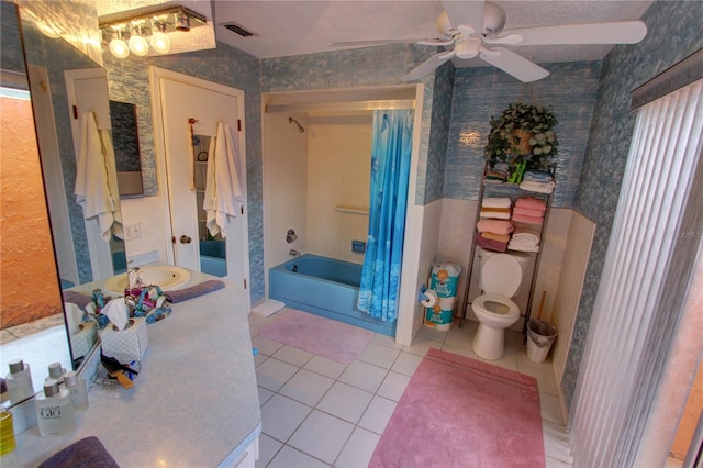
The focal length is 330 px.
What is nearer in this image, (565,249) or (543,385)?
(543,385)

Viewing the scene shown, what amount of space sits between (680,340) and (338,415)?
1.77 m

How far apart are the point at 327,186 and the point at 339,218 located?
1.34ft

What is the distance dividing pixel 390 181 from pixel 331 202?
119cm

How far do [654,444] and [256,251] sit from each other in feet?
10.0

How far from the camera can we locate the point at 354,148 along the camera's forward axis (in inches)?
147

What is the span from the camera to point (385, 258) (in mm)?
3014

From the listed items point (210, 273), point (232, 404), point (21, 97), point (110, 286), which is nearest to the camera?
point (21, 97)

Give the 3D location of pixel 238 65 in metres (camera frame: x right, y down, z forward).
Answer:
(-0.98, -1.47, 2.85)

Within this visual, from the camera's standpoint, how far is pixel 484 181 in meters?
2.96

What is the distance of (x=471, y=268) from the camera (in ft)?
10.9

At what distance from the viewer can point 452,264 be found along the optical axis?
10.7 feet

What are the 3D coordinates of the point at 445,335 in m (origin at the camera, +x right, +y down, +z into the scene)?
(0.92, 0.99, 3.19)

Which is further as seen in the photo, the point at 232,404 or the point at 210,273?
the point at 210,273

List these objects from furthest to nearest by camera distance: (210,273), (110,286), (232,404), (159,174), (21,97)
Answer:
(210,273), (159,174), (110,286), (232,404), (21,97)

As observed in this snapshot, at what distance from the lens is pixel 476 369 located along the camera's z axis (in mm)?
2680

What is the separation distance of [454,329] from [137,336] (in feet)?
9.42

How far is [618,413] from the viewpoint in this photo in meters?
1.42

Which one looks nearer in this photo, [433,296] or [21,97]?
[21,97]

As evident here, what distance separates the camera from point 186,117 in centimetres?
245

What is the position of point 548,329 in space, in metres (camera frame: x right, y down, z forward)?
(1.78, 0.86, 2.95)

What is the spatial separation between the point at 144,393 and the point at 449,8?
5.53 ft

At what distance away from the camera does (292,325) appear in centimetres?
320
